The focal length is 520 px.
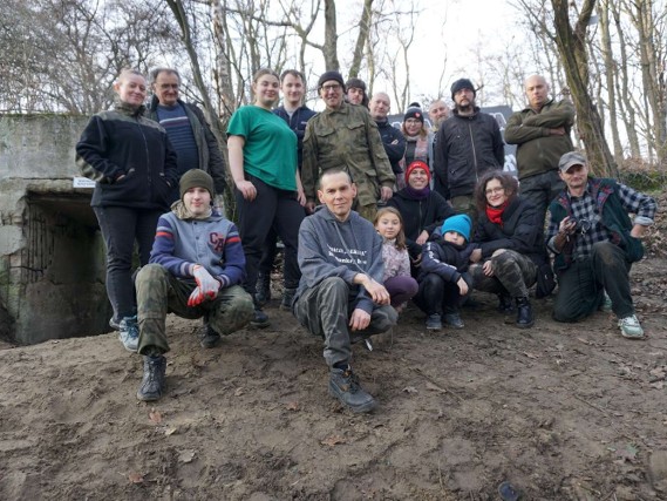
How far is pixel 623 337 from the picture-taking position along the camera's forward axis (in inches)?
166

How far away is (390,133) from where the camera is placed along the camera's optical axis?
5.41 metres

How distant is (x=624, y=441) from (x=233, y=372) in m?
2.40

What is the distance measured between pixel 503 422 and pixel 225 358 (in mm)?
1921

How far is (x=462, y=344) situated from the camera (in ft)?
13.6

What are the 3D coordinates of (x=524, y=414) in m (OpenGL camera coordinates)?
(1.14, -0.98, -3.07)

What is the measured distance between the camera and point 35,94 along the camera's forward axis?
1280 centimetres

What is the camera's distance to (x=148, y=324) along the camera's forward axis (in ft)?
10.2

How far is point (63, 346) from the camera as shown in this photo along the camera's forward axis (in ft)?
13.9

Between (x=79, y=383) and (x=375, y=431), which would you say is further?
(x=79, y=383)

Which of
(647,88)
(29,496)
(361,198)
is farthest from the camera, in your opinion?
(647,88)

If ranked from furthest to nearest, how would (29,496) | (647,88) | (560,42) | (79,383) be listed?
(647,88) > (560,42) > (79,383) > (29,496)

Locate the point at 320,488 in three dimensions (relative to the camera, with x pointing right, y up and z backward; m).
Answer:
(-0.06, -1.16, -2.51)

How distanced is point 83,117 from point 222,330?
182 inches

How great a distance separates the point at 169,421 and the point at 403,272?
6.81 ft

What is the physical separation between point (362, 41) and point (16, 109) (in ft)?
29.0

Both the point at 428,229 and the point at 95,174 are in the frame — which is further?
the point at 428,229

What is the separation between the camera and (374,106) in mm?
5604

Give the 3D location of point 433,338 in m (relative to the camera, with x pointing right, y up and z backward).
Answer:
(0.82, -0.72, -4.24)

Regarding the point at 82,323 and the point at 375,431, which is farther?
the point at 82,323

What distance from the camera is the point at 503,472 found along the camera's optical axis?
261 centimetres

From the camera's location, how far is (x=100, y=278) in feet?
26.6

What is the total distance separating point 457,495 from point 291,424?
99 centimetres
